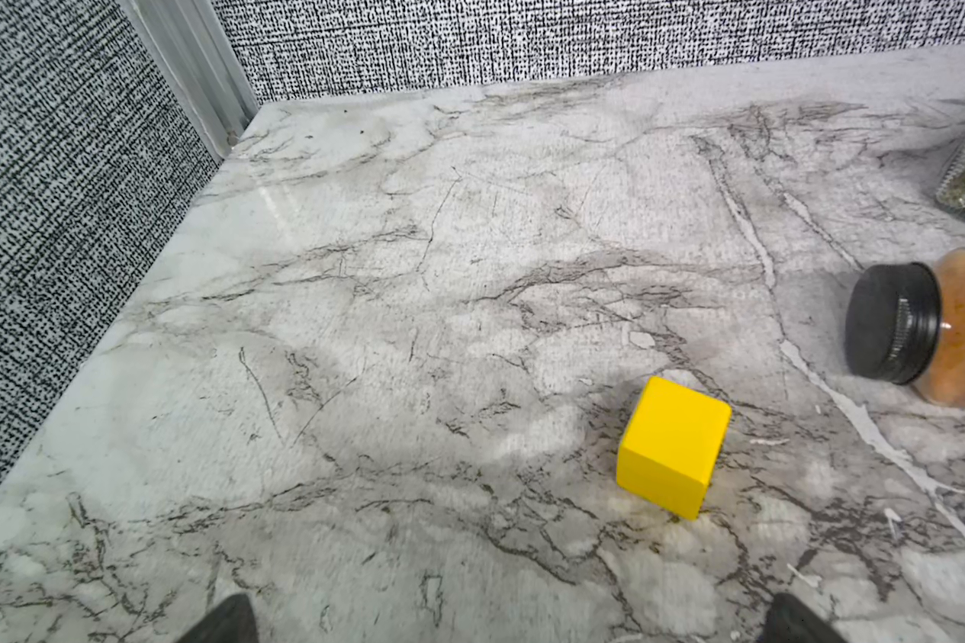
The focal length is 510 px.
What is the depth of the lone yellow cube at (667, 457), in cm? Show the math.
True size: about 4.0 cm
Edge pixels: (650, 501), (694, 391)
Size in pixels = sqrt((694 - 650)^2 + (501 - 391)^2) = 118 px
Depth = focal length * true size / size in pixels = 510 * 4.0 / 118 = 17.3 cm
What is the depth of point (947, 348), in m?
0.17
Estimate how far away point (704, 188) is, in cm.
28.3
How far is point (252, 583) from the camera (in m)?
0.19
